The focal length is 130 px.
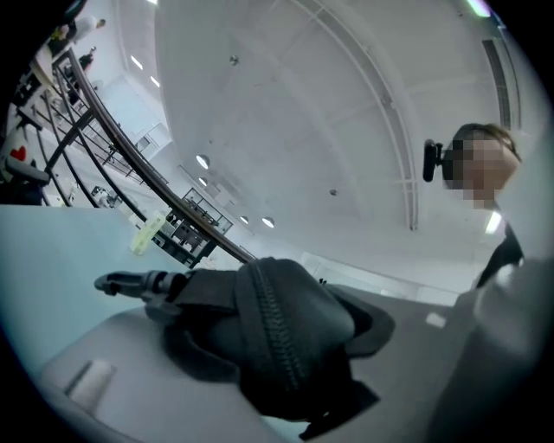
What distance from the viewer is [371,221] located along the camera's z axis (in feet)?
11.36

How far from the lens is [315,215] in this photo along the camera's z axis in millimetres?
5014

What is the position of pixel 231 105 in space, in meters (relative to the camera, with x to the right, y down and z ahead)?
(-1.340, -3.063, 2.682)

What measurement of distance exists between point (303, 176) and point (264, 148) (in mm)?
1472

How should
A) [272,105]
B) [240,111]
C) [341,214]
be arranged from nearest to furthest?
[272,105], [240,111], [341,214]

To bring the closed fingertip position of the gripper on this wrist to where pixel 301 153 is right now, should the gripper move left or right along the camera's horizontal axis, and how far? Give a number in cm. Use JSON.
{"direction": "right", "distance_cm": 50.5}

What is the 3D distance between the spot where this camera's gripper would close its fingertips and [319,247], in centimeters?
439.5

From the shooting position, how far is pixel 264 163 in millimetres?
4127

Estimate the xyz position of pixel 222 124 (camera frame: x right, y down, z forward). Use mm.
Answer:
(-1833, -3010, 3311)

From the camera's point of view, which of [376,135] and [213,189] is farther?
[213,189]

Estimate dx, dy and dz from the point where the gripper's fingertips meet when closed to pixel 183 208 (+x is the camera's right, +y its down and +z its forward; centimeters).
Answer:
(-59.2, -12.8, 55.2)

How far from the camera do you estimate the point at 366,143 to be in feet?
6.57

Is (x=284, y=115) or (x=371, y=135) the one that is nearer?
(x=371, y=135)

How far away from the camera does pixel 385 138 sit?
1.69 metres

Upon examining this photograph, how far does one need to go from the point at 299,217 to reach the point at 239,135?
385.3 cm

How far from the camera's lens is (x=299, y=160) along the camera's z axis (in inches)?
132.59

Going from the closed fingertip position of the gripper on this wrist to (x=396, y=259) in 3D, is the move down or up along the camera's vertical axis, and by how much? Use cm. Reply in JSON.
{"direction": "down", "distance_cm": 87.2}

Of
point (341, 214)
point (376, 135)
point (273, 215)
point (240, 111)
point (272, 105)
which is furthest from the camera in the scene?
point (273, 215)

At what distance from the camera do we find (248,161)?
4397 millimetres

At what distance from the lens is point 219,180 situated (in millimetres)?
6388

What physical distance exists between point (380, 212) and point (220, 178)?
713.9cm

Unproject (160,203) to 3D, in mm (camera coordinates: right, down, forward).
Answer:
(-7057, -983, 5953)

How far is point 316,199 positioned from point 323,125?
2440 mm

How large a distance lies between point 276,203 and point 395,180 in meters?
4.30

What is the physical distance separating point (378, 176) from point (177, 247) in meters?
3.44

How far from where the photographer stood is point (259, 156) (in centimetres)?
401.0

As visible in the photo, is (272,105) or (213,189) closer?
(272,105)
